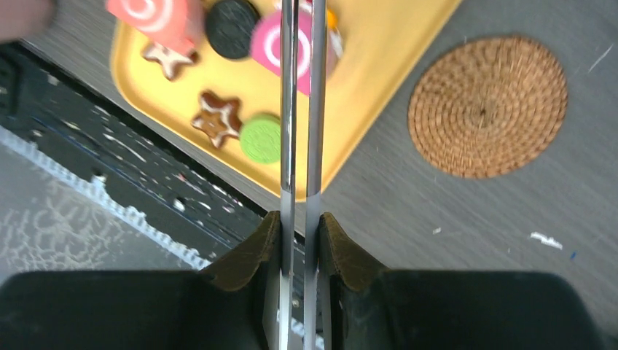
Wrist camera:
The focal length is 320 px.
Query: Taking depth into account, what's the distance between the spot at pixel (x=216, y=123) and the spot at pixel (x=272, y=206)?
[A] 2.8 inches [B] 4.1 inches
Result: [B]
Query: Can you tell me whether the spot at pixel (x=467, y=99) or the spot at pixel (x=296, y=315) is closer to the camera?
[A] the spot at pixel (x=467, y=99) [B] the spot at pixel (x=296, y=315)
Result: [A]
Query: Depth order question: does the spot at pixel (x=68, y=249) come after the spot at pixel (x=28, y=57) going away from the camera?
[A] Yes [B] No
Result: [A]
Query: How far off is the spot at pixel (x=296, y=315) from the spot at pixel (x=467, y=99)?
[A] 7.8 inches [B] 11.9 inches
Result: [B]
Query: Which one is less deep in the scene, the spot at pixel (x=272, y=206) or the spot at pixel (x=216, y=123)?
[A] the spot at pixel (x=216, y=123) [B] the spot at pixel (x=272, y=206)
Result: [A]
